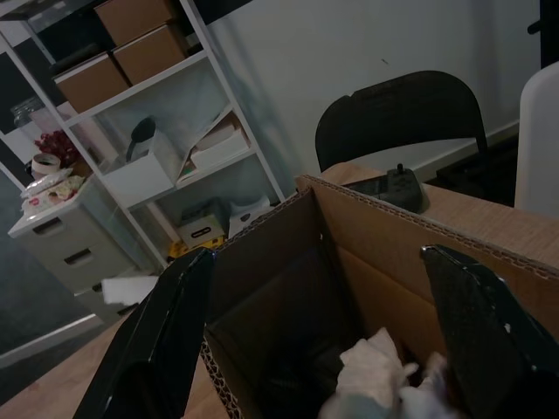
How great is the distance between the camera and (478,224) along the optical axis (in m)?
0.418

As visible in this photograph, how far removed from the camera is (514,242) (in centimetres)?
37.5

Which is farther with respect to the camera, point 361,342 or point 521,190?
point 521,190

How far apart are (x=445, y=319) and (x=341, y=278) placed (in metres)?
0.214

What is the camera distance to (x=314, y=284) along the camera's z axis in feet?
0.997

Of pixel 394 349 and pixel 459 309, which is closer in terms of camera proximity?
pixel 459 309

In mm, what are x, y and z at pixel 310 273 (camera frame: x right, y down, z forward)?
(23, 56, 300)

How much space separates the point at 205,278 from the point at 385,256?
6.31 inches

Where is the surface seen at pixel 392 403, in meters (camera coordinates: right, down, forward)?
(0.065, 0.117, 0.211)

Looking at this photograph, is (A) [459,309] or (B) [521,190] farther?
(B) [521,190]

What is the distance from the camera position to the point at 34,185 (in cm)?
130.3

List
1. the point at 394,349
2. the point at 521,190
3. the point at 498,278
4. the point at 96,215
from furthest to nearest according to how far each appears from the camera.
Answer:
the point at 96,215 > the point at 521,190 > the point at 394,349 > the point at 498,278

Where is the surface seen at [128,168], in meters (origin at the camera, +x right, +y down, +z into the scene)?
(-0.554, -0.142, 1.275)

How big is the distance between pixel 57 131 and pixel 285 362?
144.1 cm

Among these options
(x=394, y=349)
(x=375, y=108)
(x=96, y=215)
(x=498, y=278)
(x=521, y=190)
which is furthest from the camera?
(x=96, y=215)

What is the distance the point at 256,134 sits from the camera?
1536 millimetres

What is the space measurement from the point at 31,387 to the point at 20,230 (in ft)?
2.964

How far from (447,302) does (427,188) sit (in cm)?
46.4

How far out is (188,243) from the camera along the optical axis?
155.0 centimetres

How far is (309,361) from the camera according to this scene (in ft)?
0.940

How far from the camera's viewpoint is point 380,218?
0.218 m

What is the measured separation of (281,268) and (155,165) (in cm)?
111.4

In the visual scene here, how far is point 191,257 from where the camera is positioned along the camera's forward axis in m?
0.098
